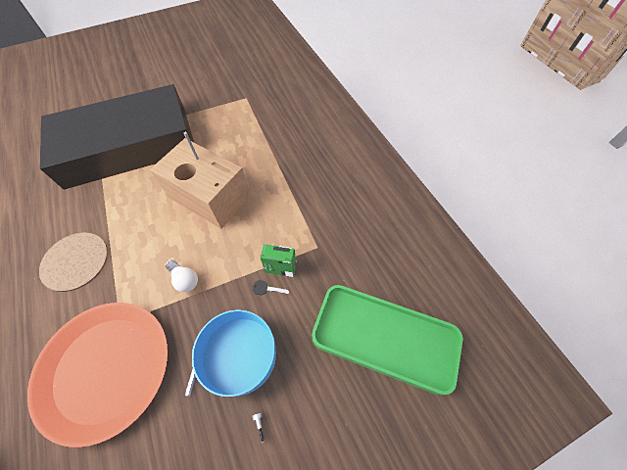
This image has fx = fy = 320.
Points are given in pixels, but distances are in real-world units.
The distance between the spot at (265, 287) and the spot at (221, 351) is 10.5 cm.
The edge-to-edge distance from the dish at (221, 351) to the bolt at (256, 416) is 2.5 cm.
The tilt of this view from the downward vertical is 29 deg.
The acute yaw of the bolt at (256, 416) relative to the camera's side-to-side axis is 71 deg.
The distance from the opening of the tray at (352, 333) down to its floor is 1.3 cm.
